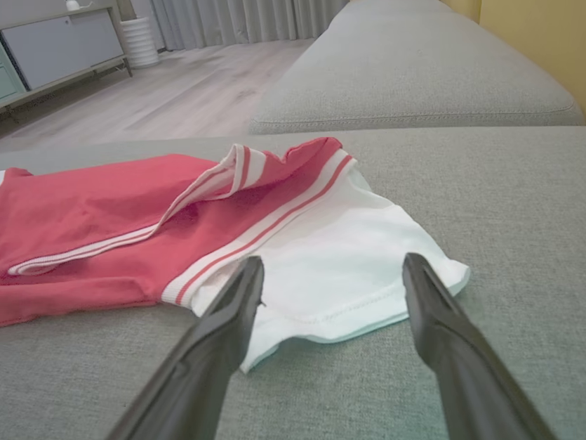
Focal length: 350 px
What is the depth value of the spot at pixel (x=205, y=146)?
15.5 in
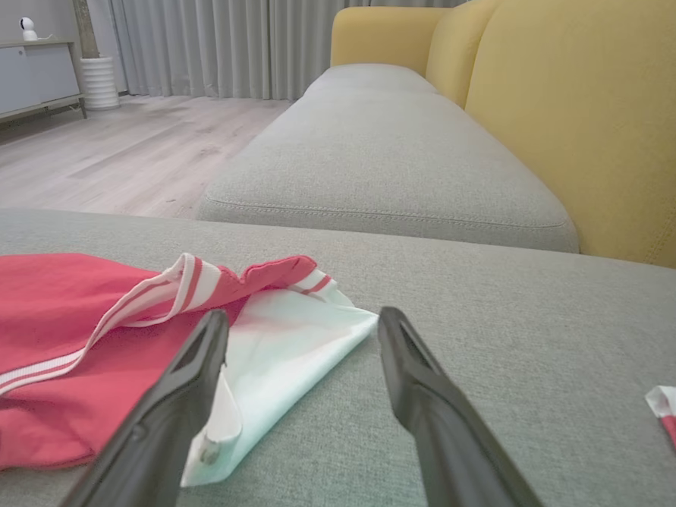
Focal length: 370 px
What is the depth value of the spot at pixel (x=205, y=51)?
130.8 in
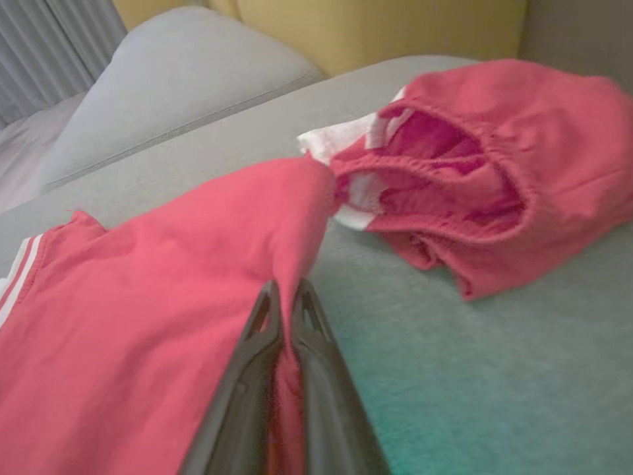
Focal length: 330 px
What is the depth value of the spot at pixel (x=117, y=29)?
110.7 in
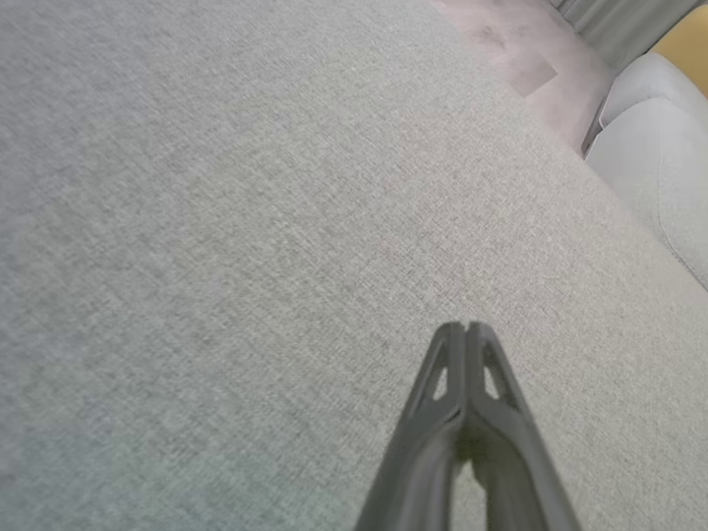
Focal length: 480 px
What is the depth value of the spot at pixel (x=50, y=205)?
5.5 in
